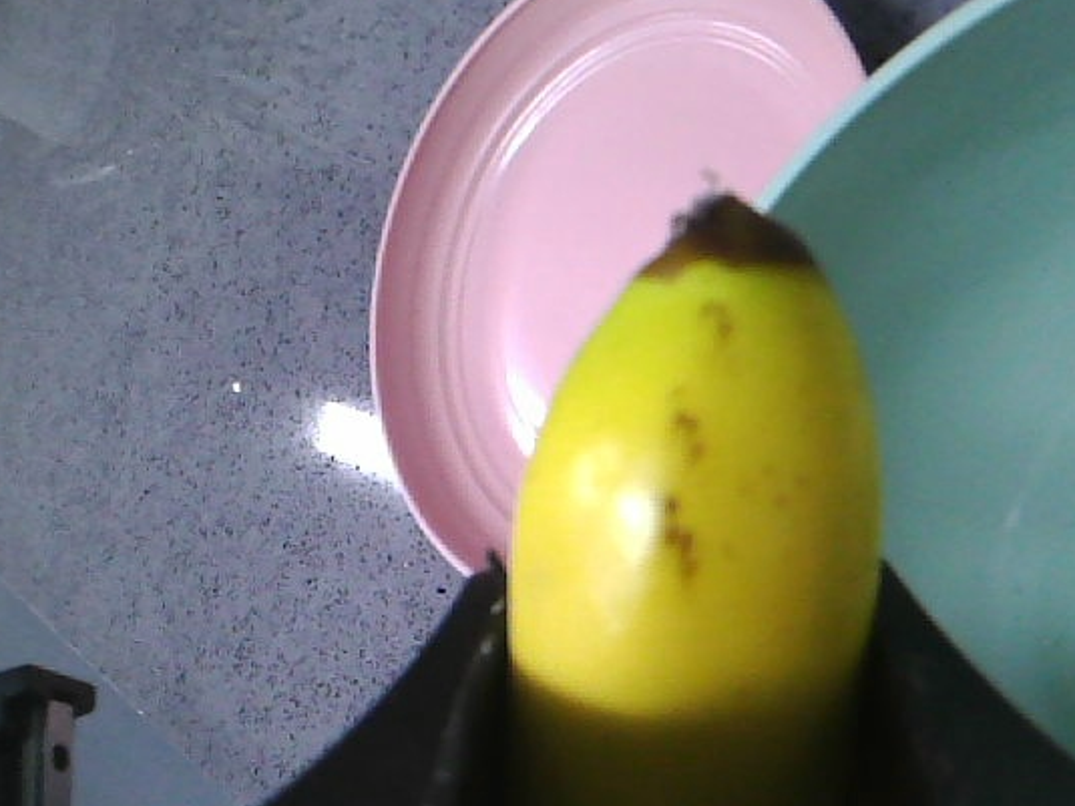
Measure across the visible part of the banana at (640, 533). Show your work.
True span ≈ 3.3 cm
Edge pixels: (513, 533), (877, 533)
Span in pixels = 877 - 513 = 364 px
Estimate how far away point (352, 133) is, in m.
0.42
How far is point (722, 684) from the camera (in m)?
0.08
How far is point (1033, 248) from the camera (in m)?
0.18
